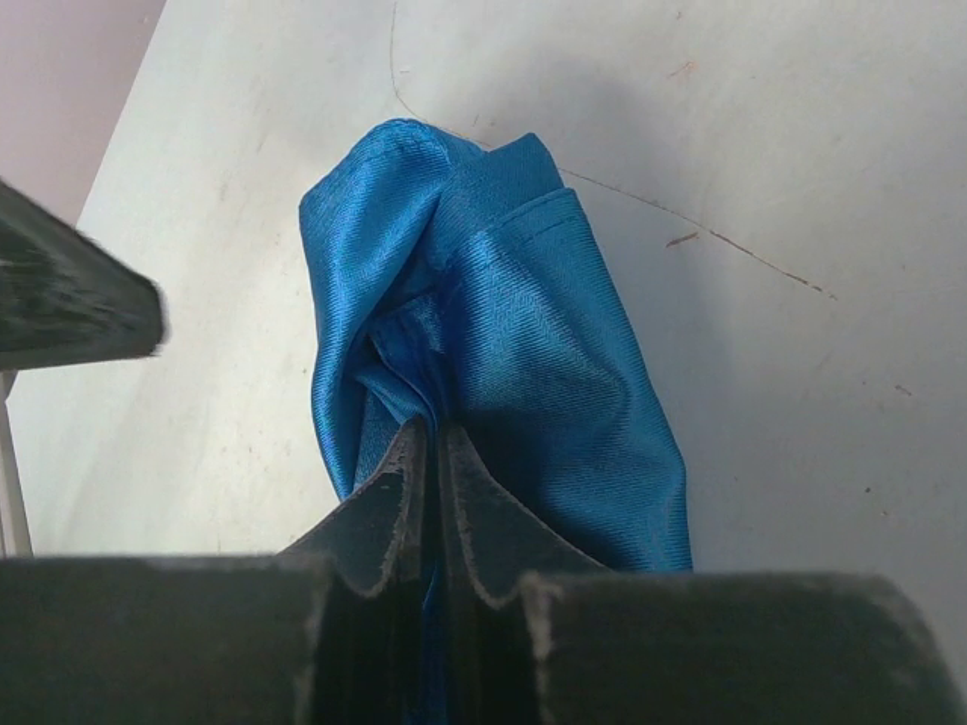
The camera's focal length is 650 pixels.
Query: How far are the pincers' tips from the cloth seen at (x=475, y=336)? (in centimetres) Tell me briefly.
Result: Estimated at 3.6 cm.
